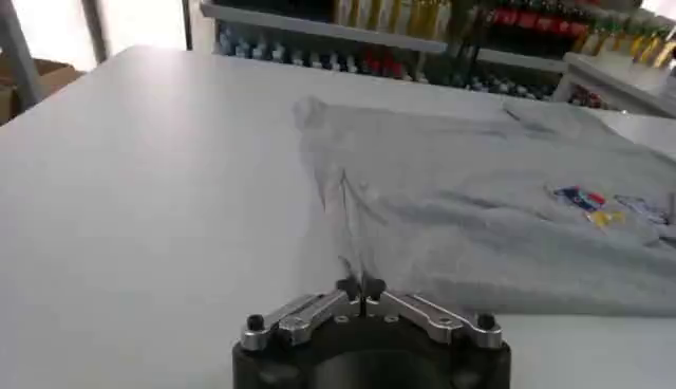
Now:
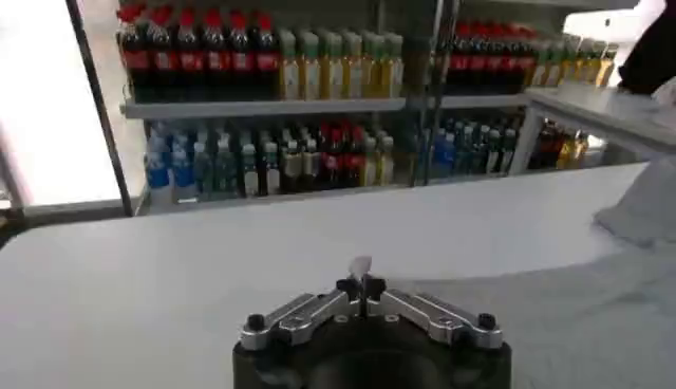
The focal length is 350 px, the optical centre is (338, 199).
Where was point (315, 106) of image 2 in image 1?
[363, 34]
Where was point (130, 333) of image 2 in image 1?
[192, 91]
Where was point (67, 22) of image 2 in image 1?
out of view
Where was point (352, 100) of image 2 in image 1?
[397, 36]
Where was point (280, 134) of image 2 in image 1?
[328, 58]
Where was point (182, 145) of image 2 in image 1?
[243, 49]
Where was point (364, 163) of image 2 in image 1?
hidden
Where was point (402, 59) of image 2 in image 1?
[451, 4]
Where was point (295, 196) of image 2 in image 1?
hidden
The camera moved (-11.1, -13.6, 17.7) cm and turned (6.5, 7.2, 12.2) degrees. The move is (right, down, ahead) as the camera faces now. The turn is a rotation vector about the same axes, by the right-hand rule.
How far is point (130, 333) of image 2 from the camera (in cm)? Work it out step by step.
In image 1: (192, 91)
Lens distortion: small
With the camera's turn undone = (192, 91) rotated by (-6.5, -7.2, -12.2) degrees = (125, 166)
Disparity in y = 166 − 333 = -167 px
Pixels from centre = 166 − 199 = -33 px
Depth = (focal length × move down − pixels from centre × move ahead) / disparity = (350 × (-13.6) − (-33) × 17.7) / (-167) = (-4760 − (-584.1)) / (-167) = -4175.9 / (-167) = 25.0 cm
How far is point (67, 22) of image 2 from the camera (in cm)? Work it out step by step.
In image 1: out of view, so can't triangulate
Estimated depth ≈ 134.6 cm
